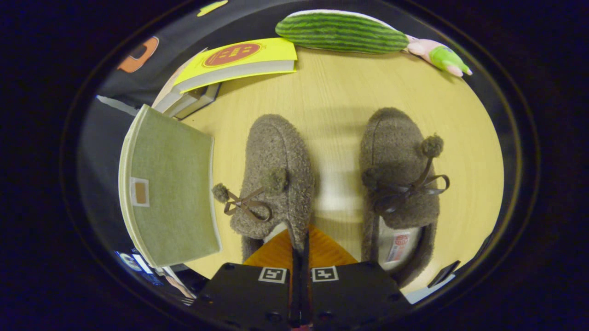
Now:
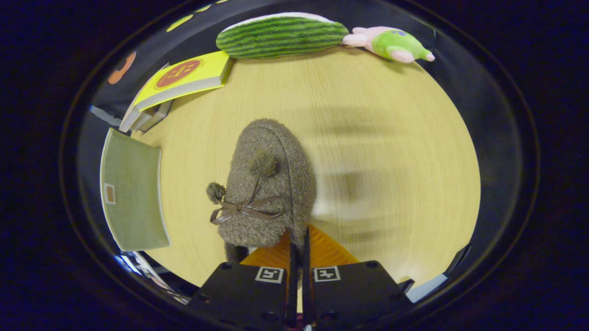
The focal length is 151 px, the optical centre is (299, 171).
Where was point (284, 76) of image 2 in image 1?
[363, 71]
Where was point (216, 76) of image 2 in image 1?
[289, 59]
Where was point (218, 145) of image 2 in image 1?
[314, 132]
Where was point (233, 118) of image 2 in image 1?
[325, 106]
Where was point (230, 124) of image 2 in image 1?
[323, 111]
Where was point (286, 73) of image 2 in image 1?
[363, 69]
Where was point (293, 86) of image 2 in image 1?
[378, 83]
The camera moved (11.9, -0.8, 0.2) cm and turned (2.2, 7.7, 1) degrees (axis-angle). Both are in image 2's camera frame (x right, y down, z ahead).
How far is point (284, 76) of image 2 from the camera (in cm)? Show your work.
In image 1: (363, 71)
Lens distortion: too large to triangulate
Depth ~ 23.2 cm
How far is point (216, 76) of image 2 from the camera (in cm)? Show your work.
In image 1: (289, 59)
Lens distortion: too large to triangulate
Depth ~ 21.2 cm
